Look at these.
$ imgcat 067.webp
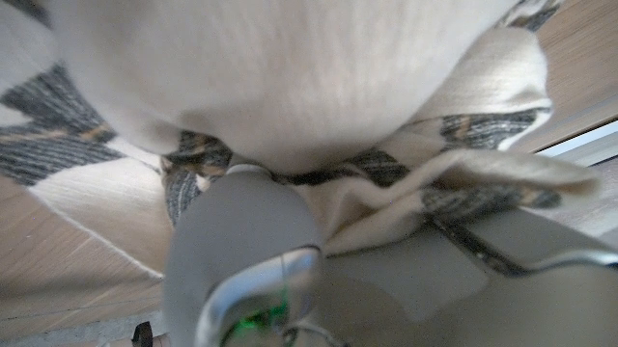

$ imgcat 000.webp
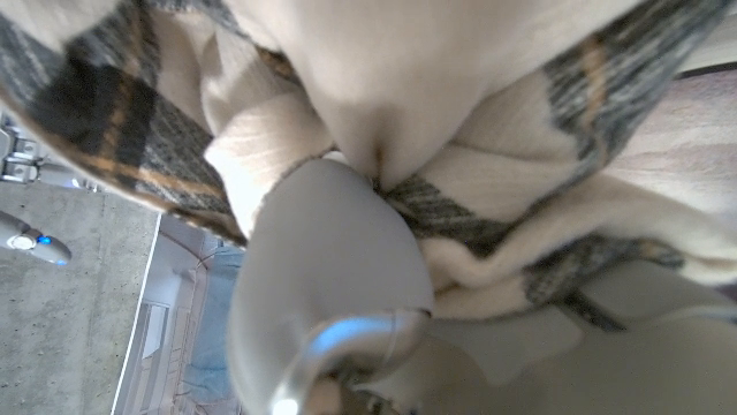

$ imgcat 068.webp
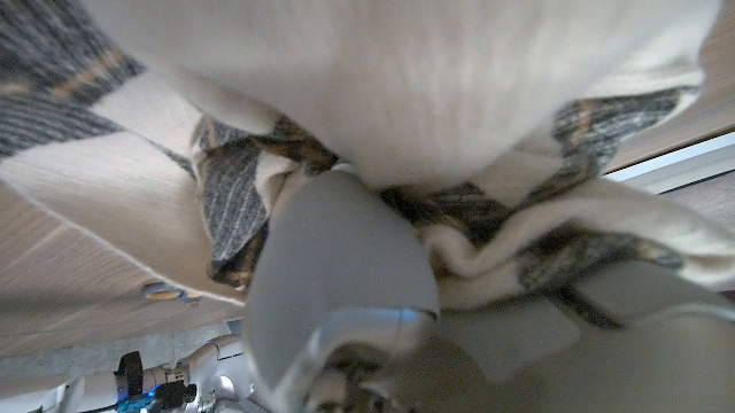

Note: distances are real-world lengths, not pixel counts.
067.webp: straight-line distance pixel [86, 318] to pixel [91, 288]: 31.4 cm
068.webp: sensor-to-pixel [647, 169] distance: 46.5 cm
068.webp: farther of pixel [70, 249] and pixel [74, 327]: pixel [74, 327]
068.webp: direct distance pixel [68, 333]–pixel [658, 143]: 107.2 cm
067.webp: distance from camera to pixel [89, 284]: 35.9 cm
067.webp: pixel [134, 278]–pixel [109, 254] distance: 14.7 cm
